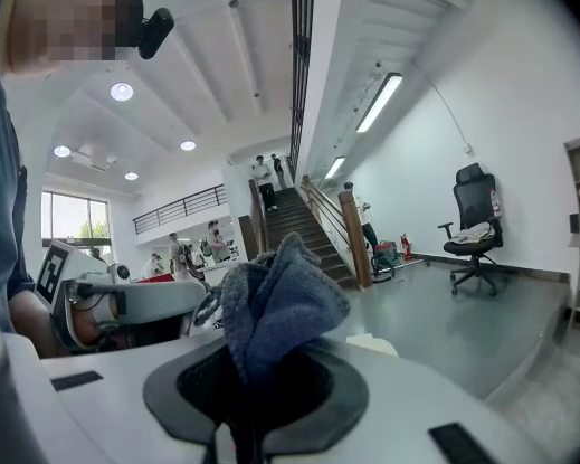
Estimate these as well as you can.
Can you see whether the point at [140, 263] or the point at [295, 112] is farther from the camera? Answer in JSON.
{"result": "point at [140, 263]"}

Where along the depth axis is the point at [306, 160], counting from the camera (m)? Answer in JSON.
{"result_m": 3.50}

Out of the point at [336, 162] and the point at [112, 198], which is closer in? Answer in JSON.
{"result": "point at [336, 162]"}

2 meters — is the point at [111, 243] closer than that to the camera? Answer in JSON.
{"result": false}

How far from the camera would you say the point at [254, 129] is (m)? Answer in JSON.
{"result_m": 6.16}

